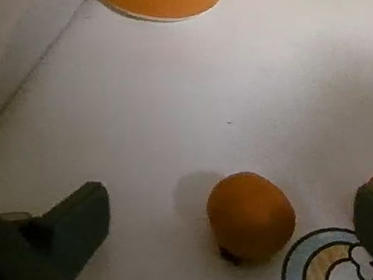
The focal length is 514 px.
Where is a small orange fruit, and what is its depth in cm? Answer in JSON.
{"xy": [250, 225], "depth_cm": 15.1}
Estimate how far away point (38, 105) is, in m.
0.198
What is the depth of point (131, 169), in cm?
18.3
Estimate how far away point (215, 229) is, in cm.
15.6
